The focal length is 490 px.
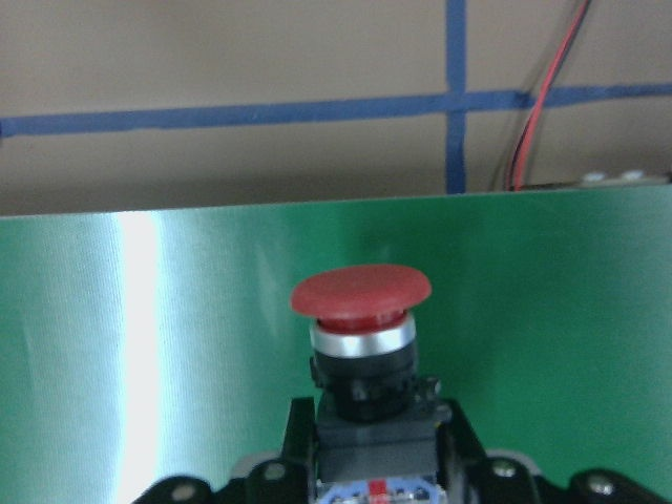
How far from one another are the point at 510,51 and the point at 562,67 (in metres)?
0.027

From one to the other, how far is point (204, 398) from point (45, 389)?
0.209 ft

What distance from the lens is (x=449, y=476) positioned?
5.31 inches

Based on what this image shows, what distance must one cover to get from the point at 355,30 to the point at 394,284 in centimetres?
15.6

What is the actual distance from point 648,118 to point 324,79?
0.536ft

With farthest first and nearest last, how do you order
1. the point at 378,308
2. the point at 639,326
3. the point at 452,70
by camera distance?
the point at 452,70 > the point at 639,326 > the point at 378,308

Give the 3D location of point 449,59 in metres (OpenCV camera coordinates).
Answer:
(0.055, -0.096, 0.242)

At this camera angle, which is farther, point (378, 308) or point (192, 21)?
point (192, 21)

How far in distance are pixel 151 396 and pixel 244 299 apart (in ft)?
0.179

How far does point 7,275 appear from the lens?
0.615 feet

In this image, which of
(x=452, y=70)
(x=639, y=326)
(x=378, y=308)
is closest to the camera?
(x=378, y=308)

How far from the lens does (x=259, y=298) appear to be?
18.7 centimetres

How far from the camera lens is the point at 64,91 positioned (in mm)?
249

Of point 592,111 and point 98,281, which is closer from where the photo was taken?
point 98,281

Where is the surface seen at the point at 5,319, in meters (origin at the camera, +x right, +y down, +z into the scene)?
(-0.130, 0.027, 0.191)

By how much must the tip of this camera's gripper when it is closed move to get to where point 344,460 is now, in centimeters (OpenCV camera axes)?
(-1.0, 0.0, -2.5)

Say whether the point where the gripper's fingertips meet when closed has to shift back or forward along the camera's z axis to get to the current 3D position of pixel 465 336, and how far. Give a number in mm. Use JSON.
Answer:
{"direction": "forward", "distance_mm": 27}

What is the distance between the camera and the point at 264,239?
0.183 meters

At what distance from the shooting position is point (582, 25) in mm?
239

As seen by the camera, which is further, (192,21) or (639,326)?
(192,21)

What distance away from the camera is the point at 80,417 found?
0.195 meters

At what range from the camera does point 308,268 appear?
18.5 centimetres

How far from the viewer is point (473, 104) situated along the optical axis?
24.5 centimetres

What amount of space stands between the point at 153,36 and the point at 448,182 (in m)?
0.166

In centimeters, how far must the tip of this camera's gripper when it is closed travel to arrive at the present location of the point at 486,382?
5.5

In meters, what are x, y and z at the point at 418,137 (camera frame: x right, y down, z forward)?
(0.041, -0.058, 0.247)

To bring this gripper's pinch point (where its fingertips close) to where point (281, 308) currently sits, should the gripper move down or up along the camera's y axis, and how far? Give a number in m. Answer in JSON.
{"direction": "up", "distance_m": 0.036}
